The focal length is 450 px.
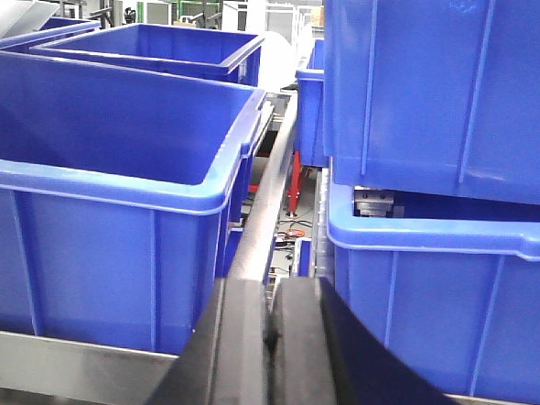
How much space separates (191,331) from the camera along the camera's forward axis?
0.375 metres

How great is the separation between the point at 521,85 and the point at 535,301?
0.150 meters

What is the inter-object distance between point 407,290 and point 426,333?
4.5 cm

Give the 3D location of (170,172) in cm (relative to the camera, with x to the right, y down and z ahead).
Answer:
(-14.1, -4.2, 64.2)

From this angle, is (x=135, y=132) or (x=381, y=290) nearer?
(x=381, y=290)

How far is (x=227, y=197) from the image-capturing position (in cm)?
33.1

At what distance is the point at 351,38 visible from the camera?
32.1 centimetres

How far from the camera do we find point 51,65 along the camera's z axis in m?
0.613

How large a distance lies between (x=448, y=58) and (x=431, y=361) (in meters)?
0.232

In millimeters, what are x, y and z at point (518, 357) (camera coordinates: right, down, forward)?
(187, 117, 351)

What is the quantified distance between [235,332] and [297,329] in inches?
0.50

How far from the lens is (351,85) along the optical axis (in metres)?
0.338

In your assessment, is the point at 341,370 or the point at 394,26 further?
the point at 394,26

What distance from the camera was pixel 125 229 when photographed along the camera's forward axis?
331mm

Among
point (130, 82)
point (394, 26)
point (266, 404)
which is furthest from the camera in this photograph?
point (130, 82)

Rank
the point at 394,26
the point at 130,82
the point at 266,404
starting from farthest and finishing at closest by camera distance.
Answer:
the point at 130,82 > the point at 394,26 > the point at 266,404

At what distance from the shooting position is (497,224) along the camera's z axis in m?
0.302

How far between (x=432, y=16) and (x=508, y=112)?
8.7cm

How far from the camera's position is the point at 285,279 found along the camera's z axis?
0.358ft

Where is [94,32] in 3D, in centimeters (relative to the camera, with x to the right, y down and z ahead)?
(-35.2, -34.2, 90.0)

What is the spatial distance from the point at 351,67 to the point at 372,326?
0.199 meters

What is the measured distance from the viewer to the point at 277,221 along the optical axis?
555 millimetres
